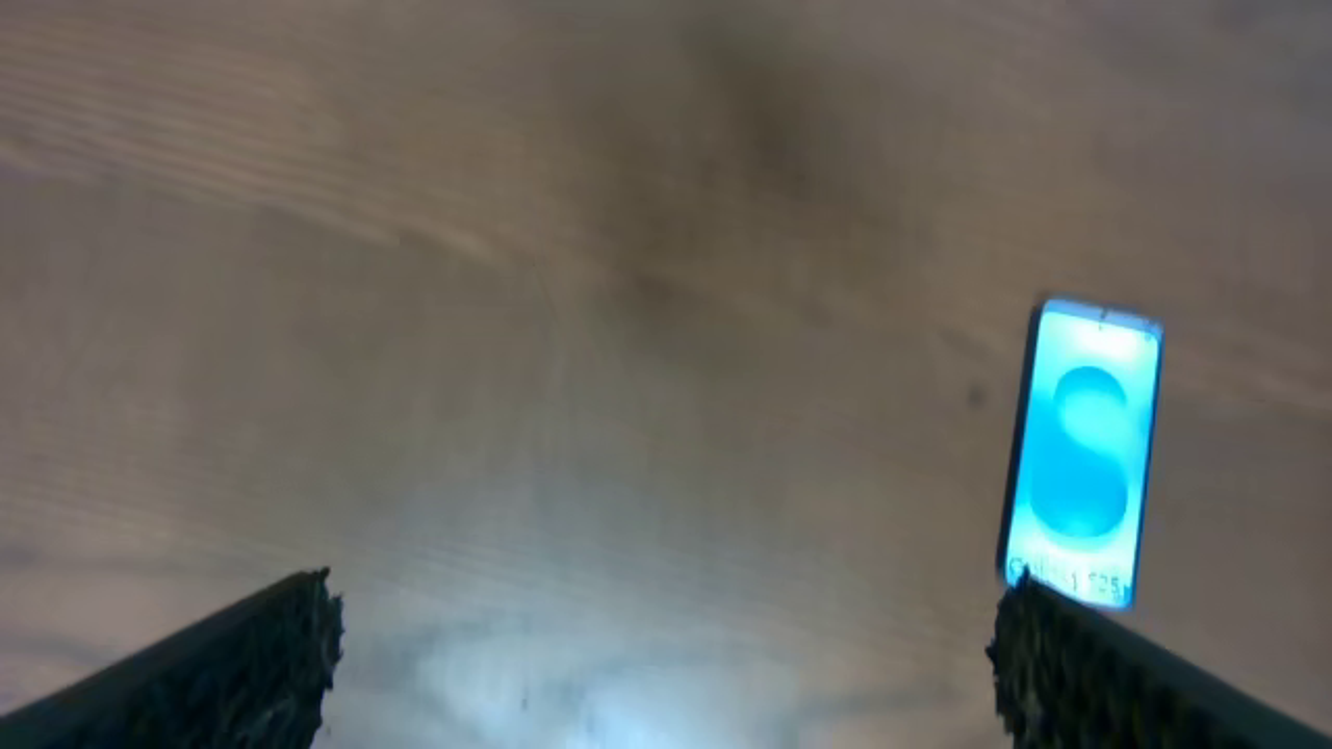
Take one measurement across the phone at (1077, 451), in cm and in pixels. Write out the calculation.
True span ≈ 7.8 cm
Edge pixels: (1014, 443), (1150, 461)
Apparent span = √((1150 − 1014)² + (461 − 443)²) = 137 px
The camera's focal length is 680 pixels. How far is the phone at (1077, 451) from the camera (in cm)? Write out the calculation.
Distance = focal length × true span ÷ apparent span = 680 × 7.8 ÷ 137 = 38.7 cm
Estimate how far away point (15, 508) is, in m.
0.335
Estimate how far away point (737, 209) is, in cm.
38.3
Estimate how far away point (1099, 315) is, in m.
0.392
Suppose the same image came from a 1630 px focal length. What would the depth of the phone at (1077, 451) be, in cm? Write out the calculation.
Distance = focal length × true span ÷ apparent span = 1630 × 7.8 ÷ 137 = 92.8 cm
